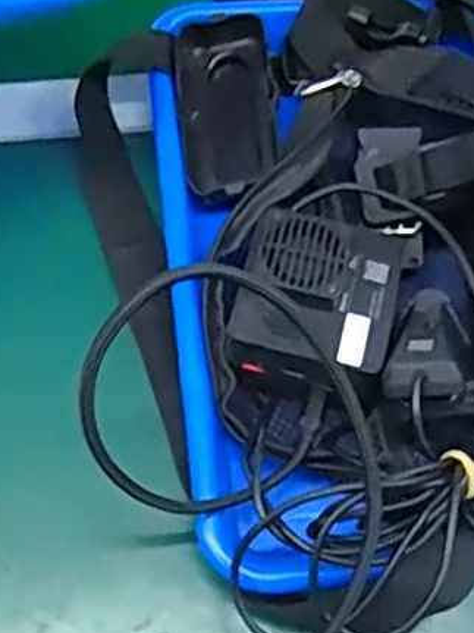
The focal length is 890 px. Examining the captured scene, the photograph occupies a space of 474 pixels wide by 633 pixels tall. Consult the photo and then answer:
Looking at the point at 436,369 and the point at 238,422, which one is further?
the point at 238,422

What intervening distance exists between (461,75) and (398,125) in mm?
49

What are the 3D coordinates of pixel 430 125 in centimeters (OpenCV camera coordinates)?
(10.2, -10.0, 47.4)

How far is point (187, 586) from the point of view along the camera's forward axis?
39.9cm

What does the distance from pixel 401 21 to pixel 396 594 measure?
1.047ft

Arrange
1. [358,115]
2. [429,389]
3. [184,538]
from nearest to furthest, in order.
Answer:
[429,389]
[184,538]
[358,115]

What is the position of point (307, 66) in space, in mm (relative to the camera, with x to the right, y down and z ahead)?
(40, -142, 510)

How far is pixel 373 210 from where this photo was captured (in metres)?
0.451

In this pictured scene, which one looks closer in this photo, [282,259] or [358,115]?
[282,259]

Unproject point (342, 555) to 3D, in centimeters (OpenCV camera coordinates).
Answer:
(4.3, 9.8, 36.2)

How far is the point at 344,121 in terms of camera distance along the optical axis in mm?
476

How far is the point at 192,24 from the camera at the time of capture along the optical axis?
1.665 feet

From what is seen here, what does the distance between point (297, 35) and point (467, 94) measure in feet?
0.335

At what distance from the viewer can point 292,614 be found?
382 millimetres

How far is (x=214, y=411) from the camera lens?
16.29 inches

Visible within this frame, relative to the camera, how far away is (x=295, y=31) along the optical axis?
51.2cm

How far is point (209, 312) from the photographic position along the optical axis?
0.423 meters

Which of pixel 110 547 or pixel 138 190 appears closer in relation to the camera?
pixel 110 547

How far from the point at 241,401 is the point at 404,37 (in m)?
0.232

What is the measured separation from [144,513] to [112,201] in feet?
0.560

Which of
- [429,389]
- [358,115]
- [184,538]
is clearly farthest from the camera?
[358,115]

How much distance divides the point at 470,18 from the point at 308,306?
22.6 cm

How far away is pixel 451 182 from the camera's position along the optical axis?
1.396 feet
